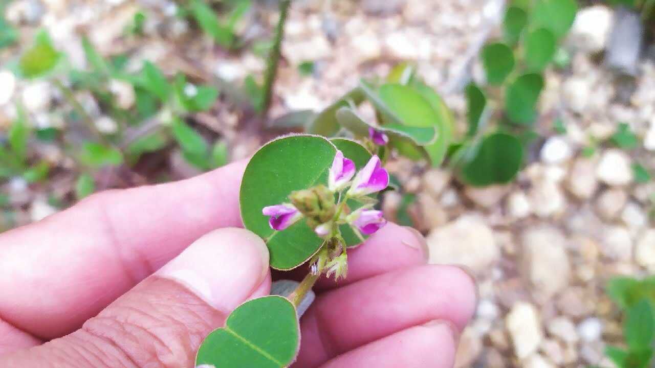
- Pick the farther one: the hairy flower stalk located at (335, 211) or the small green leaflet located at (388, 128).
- the small green leaflet
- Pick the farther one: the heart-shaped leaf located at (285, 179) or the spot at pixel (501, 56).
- the spot at pixel (501, 56)
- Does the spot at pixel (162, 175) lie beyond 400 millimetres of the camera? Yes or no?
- no
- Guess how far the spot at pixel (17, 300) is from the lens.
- approx. 17.2 centimetres
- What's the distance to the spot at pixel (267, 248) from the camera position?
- approx. 16.3 centimetres
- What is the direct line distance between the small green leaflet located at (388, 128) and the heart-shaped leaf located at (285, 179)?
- approx. 2.2 centimetres
